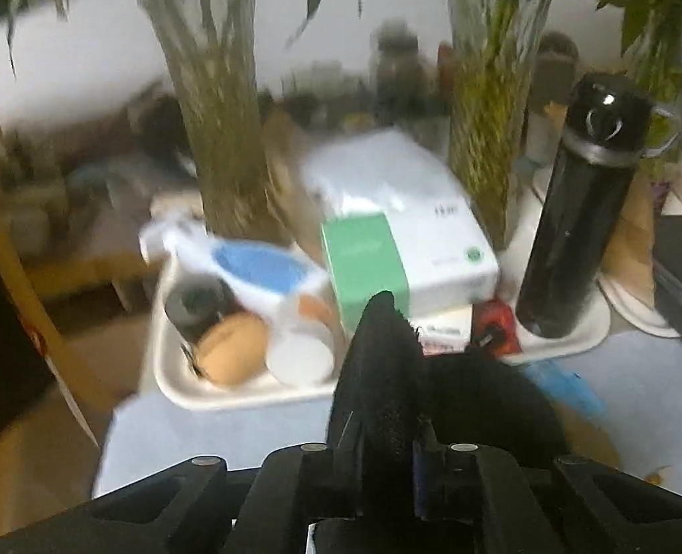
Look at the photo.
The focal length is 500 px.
point [472, 209] distance to camera (millimetres): 416
point [636, 66] distance to camera (millimetres): 446
point [175, 480] distance to camera (millimetres): 89
